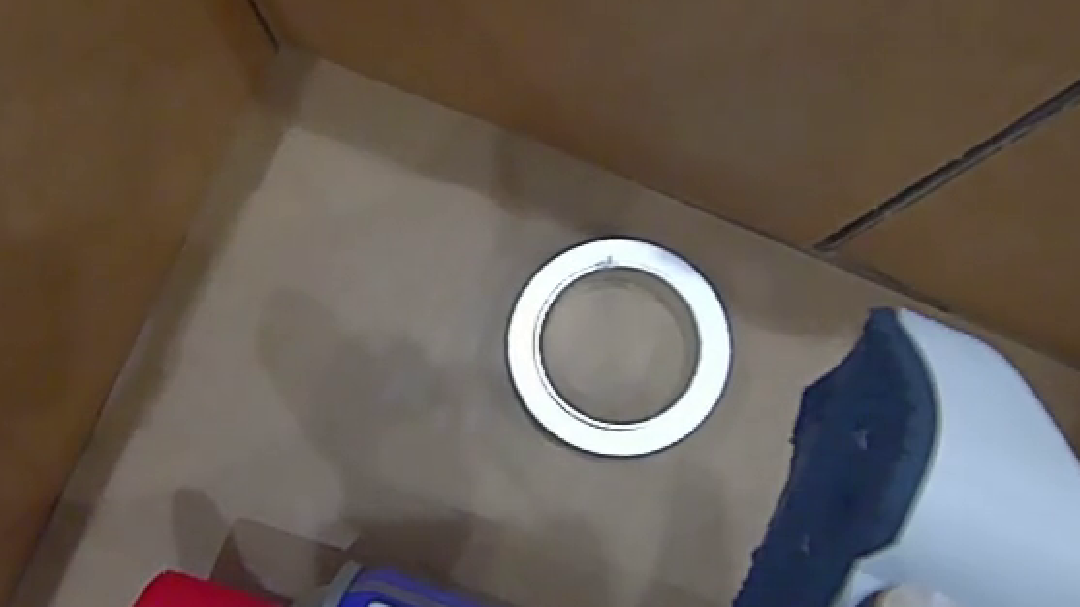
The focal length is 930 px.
[INFO] the white tape roll grip opening (metres): 0.052
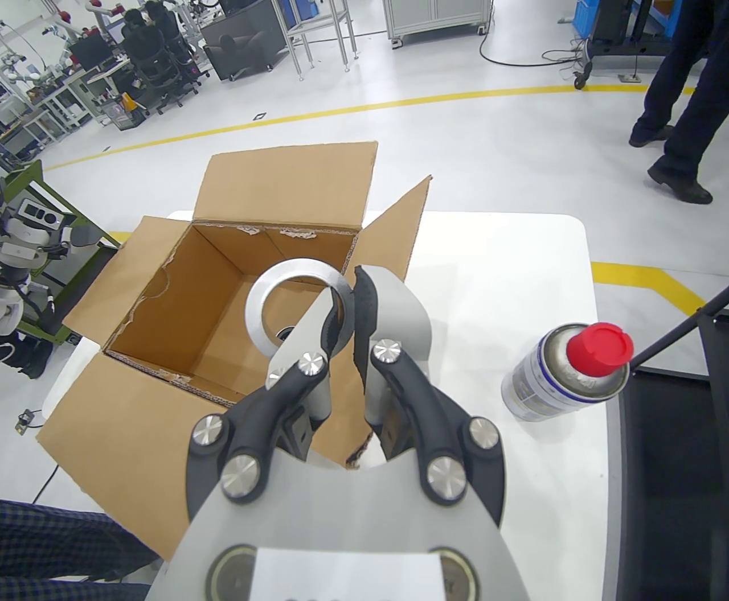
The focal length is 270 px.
[INFO] the red cap seen at (601, 349) grip opening (metres): 0.040
